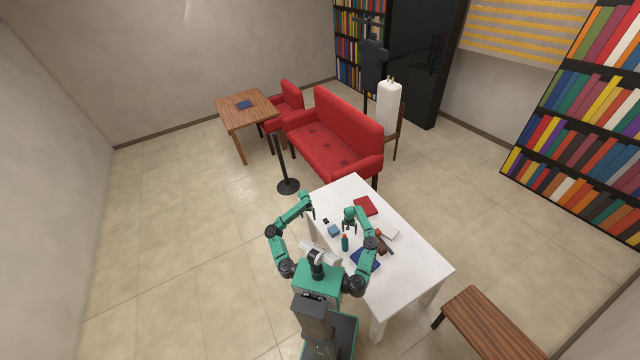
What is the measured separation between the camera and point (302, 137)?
353.3 centimetres

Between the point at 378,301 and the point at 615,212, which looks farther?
the point at 615,212

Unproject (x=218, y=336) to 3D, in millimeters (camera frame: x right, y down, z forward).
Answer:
(-957, 1476, 2243)

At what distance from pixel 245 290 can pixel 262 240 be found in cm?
60.5

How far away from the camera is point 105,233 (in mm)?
3287

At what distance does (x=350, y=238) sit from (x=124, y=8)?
16.306ft

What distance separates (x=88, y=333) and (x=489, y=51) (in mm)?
5556

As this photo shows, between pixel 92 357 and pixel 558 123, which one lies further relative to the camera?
pixel 558 123

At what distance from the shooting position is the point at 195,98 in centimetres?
499.7

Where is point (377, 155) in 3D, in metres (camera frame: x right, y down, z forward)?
(0.663, -0.283, 2.744)

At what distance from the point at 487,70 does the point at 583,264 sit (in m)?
2.727

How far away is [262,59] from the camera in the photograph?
5.178 meters

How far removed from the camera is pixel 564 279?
229.9cm

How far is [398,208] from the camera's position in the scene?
121.96 inches

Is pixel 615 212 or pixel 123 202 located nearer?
pixel 615 212

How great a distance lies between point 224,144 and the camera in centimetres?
459.4

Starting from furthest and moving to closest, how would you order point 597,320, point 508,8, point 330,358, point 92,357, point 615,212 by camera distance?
point 508,8
point 615,212
point 92,357
point 597,320
point 330,358

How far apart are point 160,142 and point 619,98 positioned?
6541 mm

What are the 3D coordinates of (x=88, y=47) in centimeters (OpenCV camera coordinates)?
(-372.9, -213.4, 383.1)

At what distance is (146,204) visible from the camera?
11.869 feet

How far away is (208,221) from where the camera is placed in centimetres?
325.8

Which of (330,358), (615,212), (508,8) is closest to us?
(330,358)

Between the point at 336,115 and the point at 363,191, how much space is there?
1.259m
